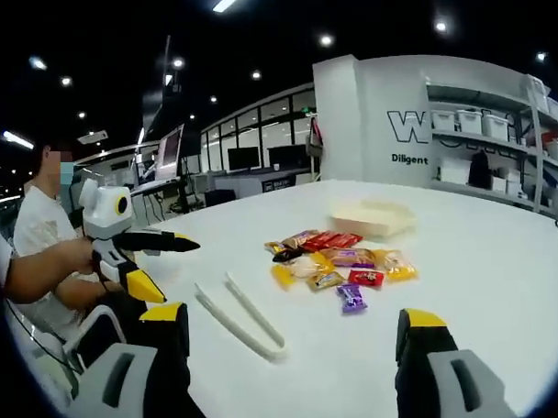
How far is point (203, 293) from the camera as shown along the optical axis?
0.21m

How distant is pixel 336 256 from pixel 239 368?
0.20 metres

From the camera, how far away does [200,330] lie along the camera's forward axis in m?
0.16

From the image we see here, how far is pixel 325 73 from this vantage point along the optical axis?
236.4 cm

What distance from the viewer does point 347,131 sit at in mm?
2424

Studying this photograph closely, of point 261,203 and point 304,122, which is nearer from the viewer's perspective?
point 261,203

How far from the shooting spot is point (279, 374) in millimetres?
111

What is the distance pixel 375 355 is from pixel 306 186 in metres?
0.93

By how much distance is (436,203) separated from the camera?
55.4cm

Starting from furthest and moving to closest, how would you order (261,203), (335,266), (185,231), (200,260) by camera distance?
(261,203), (185,231), (200,260), (335,266)

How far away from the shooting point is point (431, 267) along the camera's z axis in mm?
216

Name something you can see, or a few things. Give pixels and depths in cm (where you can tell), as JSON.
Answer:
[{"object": "container", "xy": [374, 215], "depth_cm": 43.7}, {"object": "snacks", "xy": [343, 259], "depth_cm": 25.8}, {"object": "person", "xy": [40, 248]}]

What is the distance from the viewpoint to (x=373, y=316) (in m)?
0.16

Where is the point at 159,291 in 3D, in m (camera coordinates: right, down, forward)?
(-0.123, 0.080, 0.156)

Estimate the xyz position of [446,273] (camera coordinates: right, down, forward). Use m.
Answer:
(0.243, 0.090, 0.191)

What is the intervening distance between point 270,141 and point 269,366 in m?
4.33

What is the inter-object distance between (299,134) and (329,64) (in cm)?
158.7

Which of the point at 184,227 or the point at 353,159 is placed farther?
the point at 353,159
